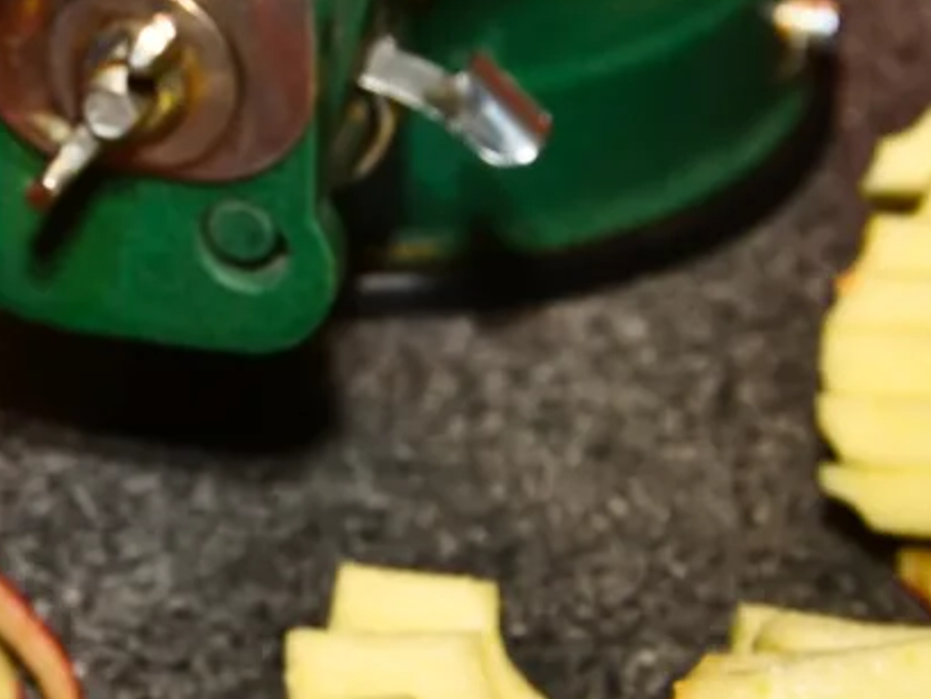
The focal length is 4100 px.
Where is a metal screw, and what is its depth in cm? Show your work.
Pixel: (110, 101)
Edge pixels: (39, 209), (167, 12)
Size in pixels = sqrt((167 - 39)^2 + (209 - 12)^2) = 235 px
True size: about 2.7 cm
Distance = focal length * true size / size in pixels = 4100 * 2.7 / 235 = 47.1 cm
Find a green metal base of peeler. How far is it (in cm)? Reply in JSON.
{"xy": [573, 30], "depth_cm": 57.3}
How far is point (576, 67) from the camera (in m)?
0.57
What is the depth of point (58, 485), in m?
0.55
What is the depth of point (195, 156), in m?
0.49
